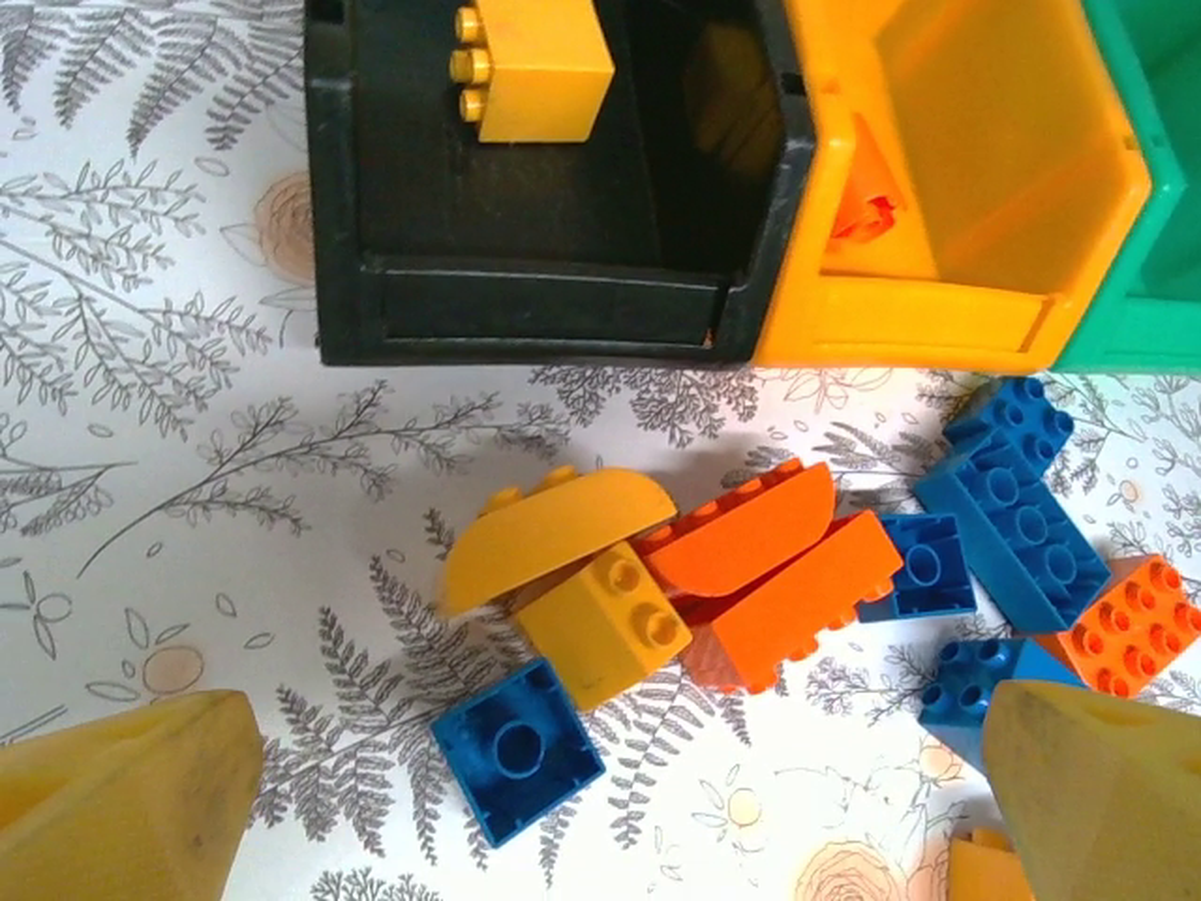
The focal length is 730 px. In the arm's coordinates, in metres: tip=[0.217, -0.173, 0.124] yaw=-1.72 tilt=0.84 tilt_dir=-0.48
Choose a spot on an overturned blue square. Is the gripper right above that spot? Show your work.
Overturned blue square: at (516, 749)
Going straight down, the gripper lands at: (488, 712)
Gap right in the picture: about 0.006 m
Gap up in the picture: about -0.008 m
Picture right, in the arm's axes = (cos(yaw), sin(yaw)) = (cos(-1.72), sin(-1.72)) = (-0.149, -0.989)
Picture up, in the arm's axes = (-sin(yaw), cos(yaw)) = (0.989, -0.149)
Move = gap right * picture right + gap up * picture up = 0.006 * (-0.149, -0.989) + (-0.008) * (0.989, -0.149) = (-0.009, -0.005) m
Target = tip + move = (0.217, -0.173) + (-0.009, -0.005) = (0.208, -0.178) m
Length of the move = sqrt((-0.009)^2 + (-0.005)^2) = 0.010 m
Lined up (within 0.02 m)? 0.010 < 0.02, so yes
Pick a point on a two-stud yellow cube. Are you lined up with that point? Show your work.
Two-stud yellow cube: at (610, 629)
Going straight down, the gripper lands at: (488, 712)
Gap right in the picture: about 0.027 m
Gap up in the picture: about 0.019 m
Picture right, in the arm's axes = (cos(yaw), sin(yaw)) = (cos(-1.72), sin(-1.72)) = (-0.149, -0.989)
Picture up, in the arm's axes = (-sin(yaw), cos(yaw)) = (0.989, -0.149)
Move = gap right * picture right + gap up * picture up = 0.027 * (-0.149, -0.989) + 0.019 * (0.989, -0.149) = (0.015, -0.030) m
Target = tip + move = (0.217, -0.173) + (0.015, -0.030) = (0.232, -0.203) m
Length of the move = sqrt(0.015^2 + (-0.030)^2) = 0.034 m
Lined up (within 0.02 m)? 0.034 >= 0.02, so no
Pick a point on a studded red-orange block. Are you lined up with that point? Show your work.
Studded red-orange block: at (1126, 626)
Going straight down, the gripper lands at: (488, 712)
Gap right in the picture: about 0.213 m
Gap up in the picture: about 0.024 m
Picture right, in the arm's axes = (cos(yaw), sin(yaw)) = (cos(-1.72), sin(-1.72)) = (-0.149, -0.989)
Picture up, in the arm's axes = (-sin(yaw), cos(yaw)) = (0.989, -0.149)
Move = gap right * picture right + gap up * picture up = 0.213 * (-0.149, -0.989) + 0.024 * (0.989, -0.149) = (-0.008, -0.214) m
Target = tip + move = (0.217, -0.173) + (-0.008, -0.214) = (0.209, -0.387) m
Length of the move = sqrt((-0.008)^2 + (-0.214)^2) = 0.214 m
Lined up (within 0.02 m)? 0.214 >= 0.02, so no
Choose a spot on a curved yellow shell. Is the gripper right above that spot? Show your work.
Curved yellow shell: at (545, 534)
Going straight down, the gripper lands at: (488, 712)
Gap right in the picture: about 0.009 m
Gap up in the picture: about 0.042 m
Picture right, in the arm's axes = (cos(yaw), sin(yaw)) = (cos(-1.72), sin(-1.72)) = (-0.149, -0.989)
Picture up, in the arm's axes = (-sin(yaw), cos(yaw)) = (0.989, -0.149)
Move = gap right * picture right + gap up * picture up = 0.009 * (-0.149, -0.989) + 0.042 * (0.989, -0.149) = (0.040, -0.015) m
Target = tip + move = (0.217, -0.173) + (0.040, -0.015) = (0.257, -0.188) m
Length of the move = sqrt(0.040^2 + (-0.015)^2) = 0.043 m
Lined up (within 0.02 m)? 0.043 >= 0.02, so no
